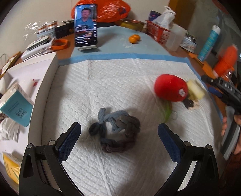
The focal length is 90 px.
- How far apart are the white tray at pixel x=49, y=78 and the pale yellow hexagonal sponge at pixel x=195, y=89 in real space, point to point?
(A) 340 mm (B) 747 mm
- A
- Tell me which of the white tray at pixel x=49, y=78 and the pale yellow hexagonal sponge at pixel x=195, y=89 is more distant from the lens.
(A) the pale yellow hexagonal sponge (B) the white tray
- A
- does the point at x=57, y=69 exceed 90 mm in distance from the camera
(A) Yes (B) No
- A
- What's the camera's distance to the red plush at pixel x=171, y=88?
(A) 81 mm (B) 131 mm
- B
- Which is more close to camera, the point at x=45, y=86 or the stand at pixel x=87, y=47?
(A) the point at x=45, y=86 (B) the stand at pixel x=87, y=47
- A
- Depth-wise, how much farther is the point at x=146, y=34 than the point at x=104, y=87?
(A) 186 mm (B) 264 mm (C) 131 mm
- B
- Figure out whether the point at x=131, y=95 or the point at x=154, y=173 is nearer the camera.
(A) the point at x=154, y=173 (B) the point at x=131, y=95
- A
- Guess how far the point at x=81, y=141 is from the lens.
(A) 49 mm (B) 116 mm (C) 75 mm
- B
